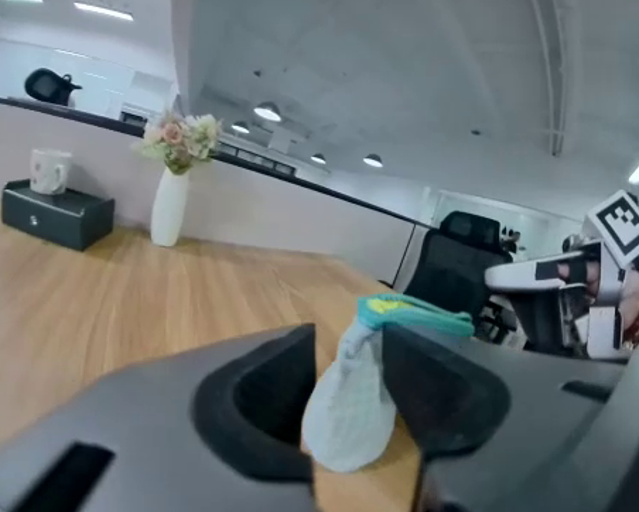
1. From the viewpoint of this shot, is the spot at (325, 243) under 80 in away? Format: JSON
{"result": true}
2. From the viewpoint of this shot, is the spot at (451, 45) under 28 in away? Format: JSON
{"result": false}
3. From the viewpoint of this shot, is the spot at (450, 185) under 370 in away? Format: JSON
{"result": true}
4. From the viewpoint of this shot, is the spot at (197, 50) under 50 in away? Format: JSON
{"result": false}
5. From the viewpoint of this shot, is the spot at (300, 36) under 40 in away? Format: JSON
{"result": false}
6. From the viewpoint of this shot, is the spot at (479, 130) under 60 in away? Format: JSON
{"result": false}
